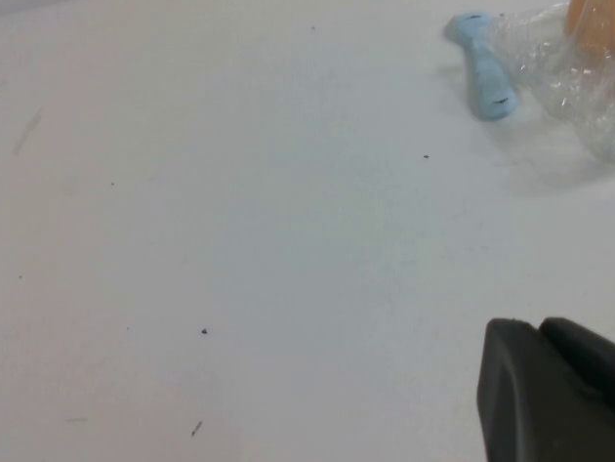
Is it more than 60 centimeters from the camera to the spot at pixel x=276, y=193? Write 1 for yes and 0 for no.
0
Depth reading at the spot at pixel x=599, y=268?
~29.4 centimeters
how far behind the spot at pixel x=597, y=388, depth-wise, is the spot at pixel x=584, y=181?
~24.5 centimeters
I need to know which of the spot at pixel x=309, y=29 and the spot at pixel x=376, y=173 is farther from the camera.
the spot at pixel x=309, y=29
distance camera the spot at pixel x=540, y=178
~34.1 centimeters
